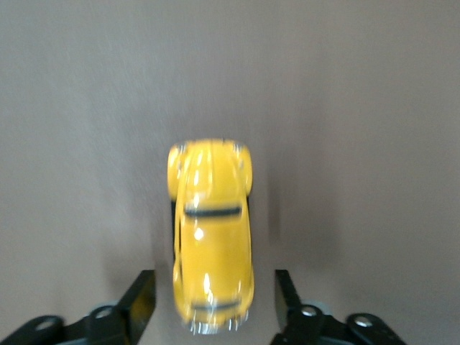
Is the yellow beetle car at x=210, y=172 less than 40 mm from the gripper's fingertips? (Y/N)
N.
